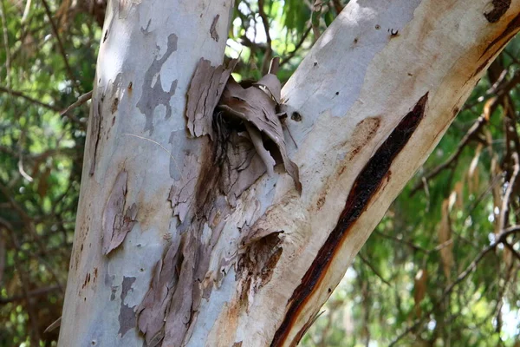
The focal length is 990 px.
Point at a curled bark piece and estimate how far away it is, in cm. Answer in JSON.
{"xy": [241, 109], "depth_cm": 163.7}
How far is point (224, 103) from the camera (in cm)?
165.5
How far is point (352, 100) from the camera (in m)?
1.605
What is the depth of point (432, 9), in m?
1.611
